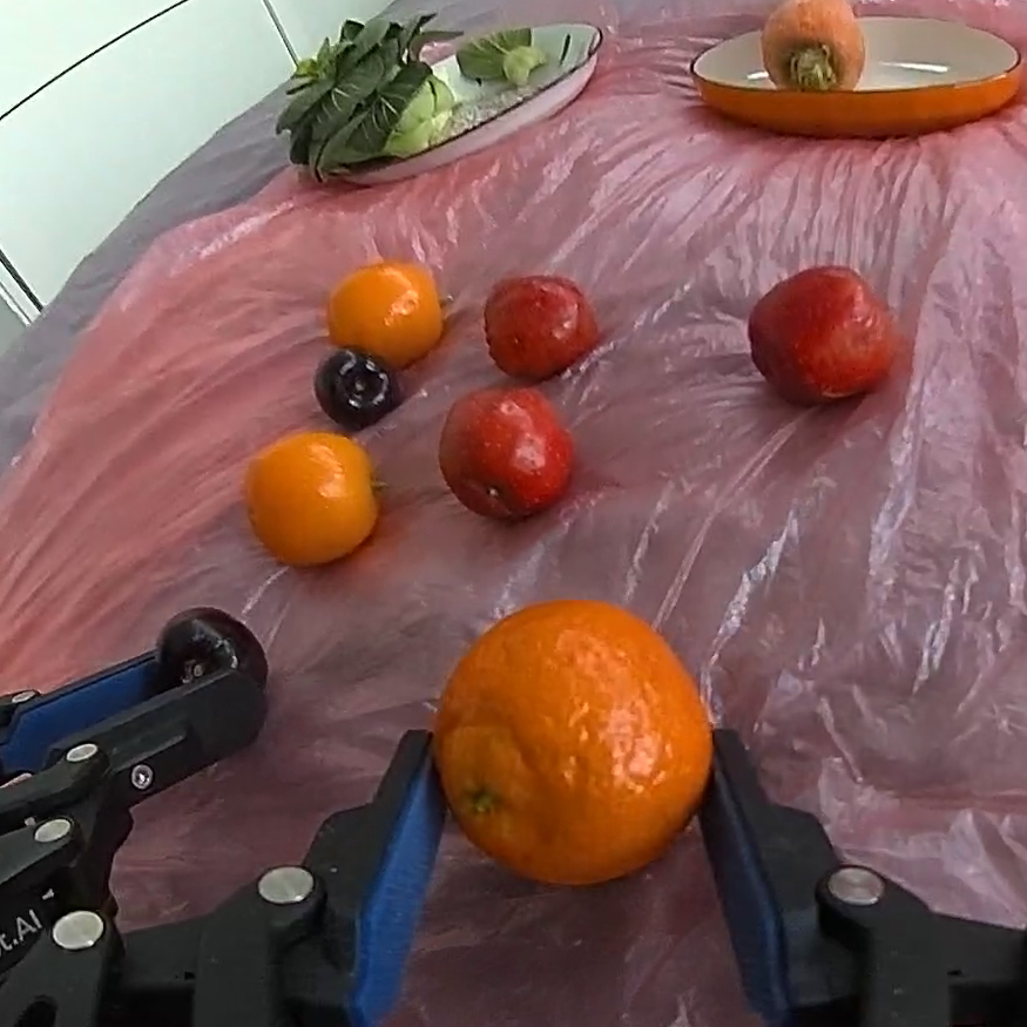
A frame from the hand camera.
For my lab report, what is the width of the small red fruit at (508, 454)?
3.2 centimeters
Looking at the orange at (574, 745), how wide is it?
4.1 centimeters
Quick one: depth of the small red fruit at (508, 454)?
16.5 centimeters
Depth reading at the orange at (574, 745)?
9.8 centimeters
